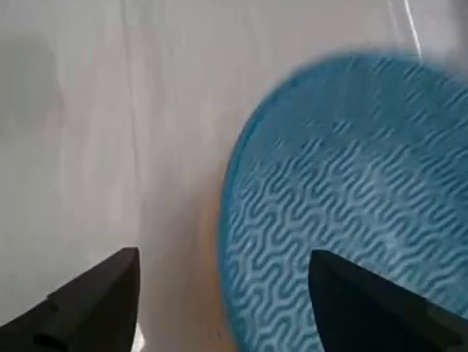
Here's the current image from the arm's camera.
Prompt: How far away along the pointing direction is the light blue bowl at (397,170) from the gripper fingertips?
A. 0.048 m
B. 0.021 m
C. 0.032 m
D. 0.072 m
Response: D

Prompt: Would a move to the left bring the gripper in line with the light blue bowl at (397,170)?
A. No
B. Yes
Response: A

